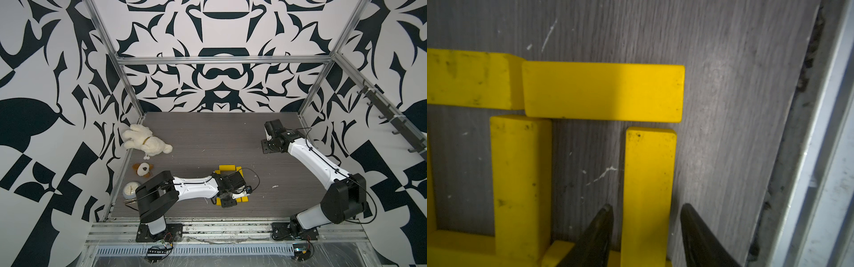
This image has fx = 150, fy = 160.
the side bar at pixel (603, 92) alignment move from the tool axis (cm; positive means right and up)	[-2.2, +6.7]
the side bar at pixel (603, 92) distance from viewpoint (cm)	8.3
